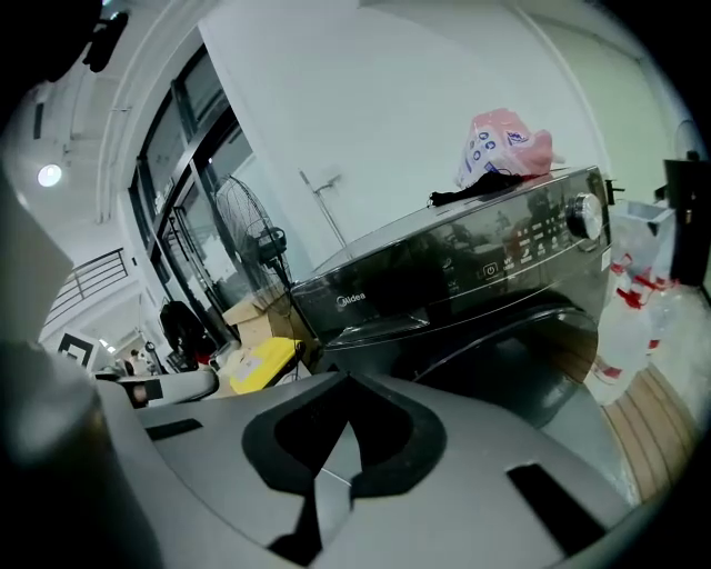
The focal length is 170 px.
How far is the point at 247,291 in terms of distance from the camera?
5.580 feet

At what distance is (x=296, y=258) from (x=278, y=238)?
0.22 m

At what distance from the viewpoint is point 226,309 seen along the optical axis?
6.224 ft

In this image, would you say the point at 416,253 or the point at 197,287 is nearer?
the point at 416,253

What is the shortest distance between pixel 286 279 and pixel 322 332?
718 millimetres

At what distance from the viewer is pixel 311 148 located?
2.538 feet

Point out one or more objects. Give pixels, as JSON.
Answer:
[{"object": "knob", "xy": [587, 219]}]

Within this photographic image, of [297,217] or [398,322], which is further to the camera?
[297,217]

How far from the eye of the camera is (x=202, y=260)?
5.528ft

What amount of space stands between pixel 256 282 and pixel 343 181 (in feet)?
4.42

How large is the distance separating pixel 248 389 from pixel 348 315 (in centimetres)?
70.2

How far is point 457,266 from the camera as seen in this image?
0.18 meters

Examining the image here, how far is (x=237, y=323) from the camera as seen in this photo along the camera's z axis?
51.68 inches

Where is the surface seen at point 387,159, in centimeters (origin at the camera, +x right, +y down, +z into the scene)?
(18.0, -66.8, 73.4)

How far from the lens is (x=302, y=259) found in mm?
1051

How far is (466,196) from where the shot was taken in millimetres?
296

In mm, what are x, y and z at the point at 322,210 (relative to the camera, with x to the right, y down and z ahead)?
(-168, -443, 893)

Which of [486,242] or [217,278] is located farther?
[217,278]
